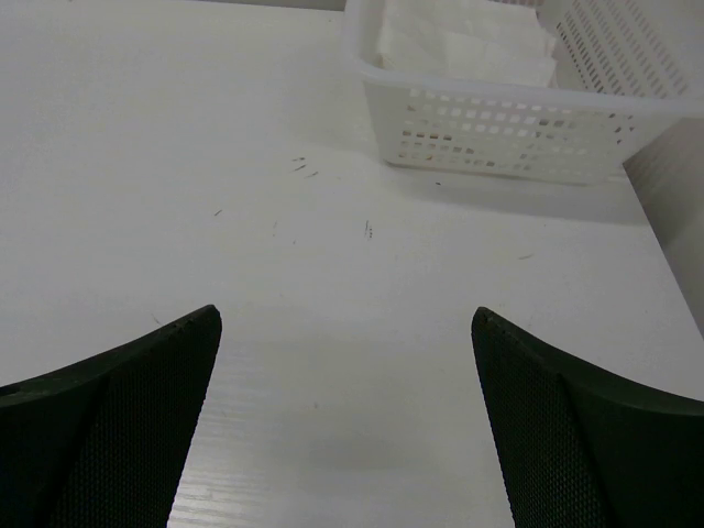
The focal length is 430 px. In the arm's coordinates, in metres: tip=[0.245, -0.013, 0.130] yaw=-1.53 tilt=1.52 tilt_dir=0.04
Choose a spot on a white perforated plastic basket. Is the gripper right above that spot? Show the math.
White perforated plastic basket: at (629, 55)
Where the gripper would land: (344, 420)
Error right in the image ≈ 0.244 m
Error up in the image ≈ 0.300 m
Image right, in the arm's axes = (cos(yaw), sin(yaw)) = (cos(-1.53), sin(-1.53)) = (0.041, -0.999)
Image up, in the arm's axes = (-sin(yaw), cos(yaw)) = (0.999, 0.041)
Move = error right × image right + error up × image up = 0.244 × (0.041, -0.999) + 0.300 × (0.999, 0.041) = (0.310, -0.231) m
Target = tip + move = (0.245, -0.013) + (0.310, -0.231) = (0.555, -0.244) m
Length of the move = √(0.310² + (-0.231)²) = 0.387 m
Lined up (within 0.02 m)? 0.387 ≥ 0.02, so no
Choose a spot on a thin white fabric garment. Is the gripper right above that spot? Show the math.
Thin white fabric garment: at (487, 41)
Where the gripper would land: (344, 420)
Error right in the image ≈ 0.148 m
Error up in the image ≈ 0.411 m
Image right, in the arm's axes = (cos(yaw), sin(yaw)) = (cos(-1.53), sin(-1.53)) = (0.041, -0.999)
Image up, in the arm's axes = (-sin(yaw), cos(yaw)) = (0.999, 0.041)
Move = error right × image right + error up × image up = 0.148 × (0.041, -0.999) + 0.411 × (0.999, 0.041) = (0.417, -0.131) m
Target = tip + move = (0.245, -0.013) + (0.417, -0.131) = (0.662, -0.144) m
Length of the move = √(0.417² + (-0.131)²) = 0.437 m
Lined up (within 0.02 m)? 0.437 ≥ 0.02, so no
